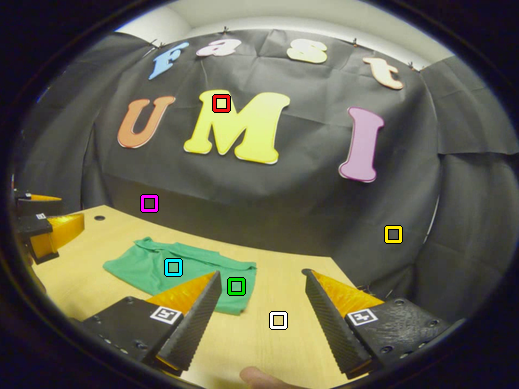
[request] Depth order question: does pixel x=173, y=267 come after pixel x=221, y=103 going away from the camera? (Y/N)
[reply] N
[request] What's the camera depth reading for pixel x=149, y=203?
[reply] approximately 60.0 cm
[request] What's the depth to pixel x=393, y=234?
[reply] approximately 50.1 cm
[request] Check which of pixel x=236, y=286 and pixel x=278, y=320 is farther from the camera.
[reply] pixel x=236, y=286
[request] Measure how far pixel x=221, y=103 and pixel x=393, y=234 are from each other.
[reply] approximately 87.6 cm
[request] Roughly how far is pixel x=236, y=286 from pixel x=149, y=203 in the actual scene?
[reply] approximately 50.1 cm
